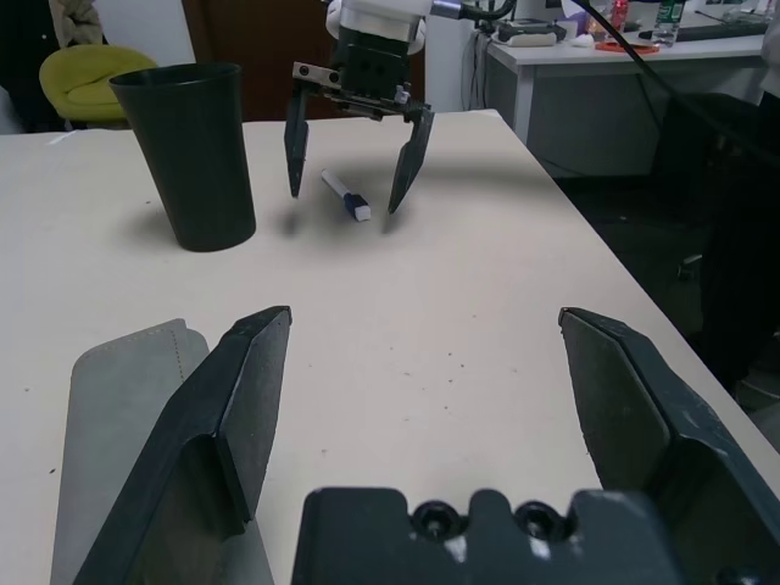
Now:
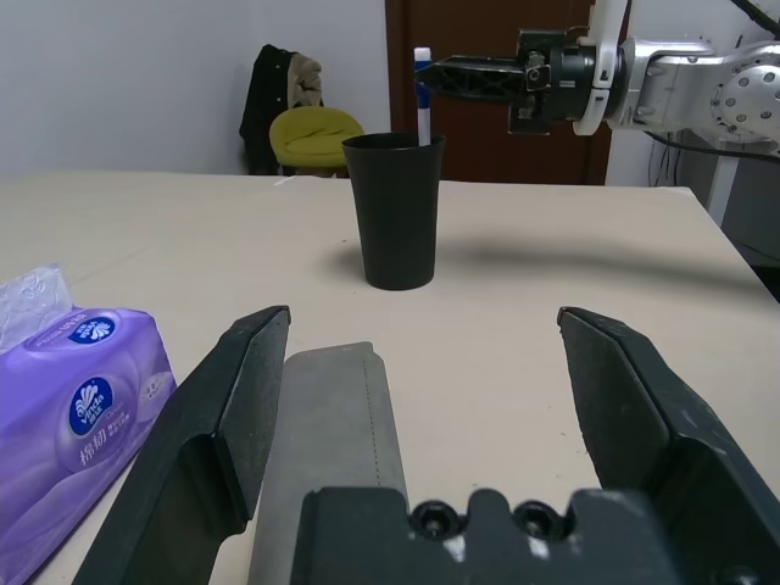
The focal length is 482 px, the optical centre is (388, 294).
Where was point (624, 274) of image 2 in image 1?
[449, 201]
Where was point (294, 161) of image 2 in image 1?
[81, 114]
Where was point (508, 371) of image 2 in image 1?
[346, 320]
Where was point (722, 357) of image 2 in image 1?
[540, 269]
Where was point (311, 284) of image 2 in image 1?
[109, 259]
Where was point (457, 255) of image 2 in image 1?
[280, 202]
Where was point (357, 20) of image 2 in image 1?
out of view
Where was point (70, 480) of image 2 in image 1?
out of view
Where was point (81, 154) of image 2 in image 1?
out of view
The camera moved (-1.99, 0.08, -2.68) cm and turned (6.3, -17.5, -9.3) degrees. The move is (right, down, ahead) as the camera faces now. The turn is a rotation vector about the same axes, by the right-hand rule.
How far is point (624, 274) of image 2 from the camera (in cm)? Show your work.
In image 1: (449, 201)
Lens distortion: small
With the camera's turn undone = (449, 201) rotated by (-6.3, 17.5, 9.3) degrees = (619, 274)
Parallax in x = 619 - 624 = -5 px, too small to triangulate
Depth ≈ 42.8 cm
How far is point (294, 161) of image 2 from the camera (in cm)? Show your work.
In image 1: (81, 114)
Lens distortion: small
With the camera's turn undone = (81, 114) rotated by (-6.3, 17.5, 9.3) degrees = (288, 161)
Parallax in x = 288 - 294 = -6 px, too small to triangulate
Depth ≈ 179.6 cm
